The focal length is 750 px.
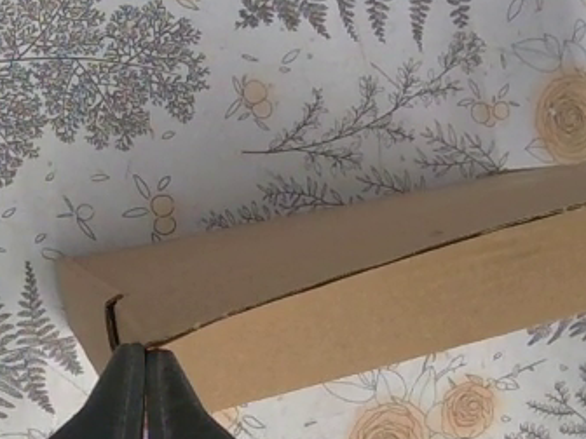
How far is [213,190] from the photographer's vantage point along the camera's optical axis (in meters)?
0.309

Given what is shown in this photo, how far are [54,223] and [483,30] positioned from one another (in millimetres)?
208

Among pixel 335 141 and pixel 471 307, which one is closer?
pixel 471 307

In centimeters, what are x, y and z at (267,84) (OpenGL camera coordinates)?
(-1.2, 5.6, -31.9)

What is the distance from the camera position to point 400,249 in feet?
0.580

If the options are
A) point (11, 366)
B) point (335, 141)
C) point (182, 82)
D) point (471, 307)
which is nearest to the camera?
point (471, 307)

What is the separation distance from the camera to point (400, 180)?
341 mm

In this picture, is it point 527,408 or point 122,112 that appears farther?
point 527,408

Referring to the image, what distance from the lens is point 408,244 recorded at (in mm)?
179

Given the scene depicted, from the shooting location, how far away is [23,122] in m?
0.282

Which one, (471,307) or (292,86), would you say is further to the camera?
(292,86)

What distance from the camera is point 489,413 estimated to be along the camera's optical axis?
14.04 inches

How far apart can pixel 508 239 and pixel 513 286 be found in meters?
0.013

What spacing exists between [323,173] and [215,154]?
0.158 feet

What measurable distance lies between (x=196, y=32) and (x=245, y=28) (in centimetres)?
2.1

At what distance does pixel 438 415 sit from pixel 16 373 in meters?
0.187

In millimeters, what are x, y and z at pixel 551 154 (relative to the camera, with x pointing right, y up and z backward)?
(115, 29, -369)

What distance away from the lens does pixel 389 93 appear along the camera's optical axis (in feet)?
1.114

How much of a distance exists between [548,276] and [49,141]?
0.605 ft

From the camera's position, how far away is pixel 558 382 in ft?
1.215

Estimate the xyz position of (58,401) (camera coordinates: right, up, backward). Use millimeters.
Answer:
(-93, -73, -285)

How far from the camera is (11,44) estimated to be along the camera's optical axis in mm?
280

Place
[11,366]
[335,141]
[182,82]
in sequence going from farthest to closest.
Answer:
[335,141] > [182,82] > [11,366]
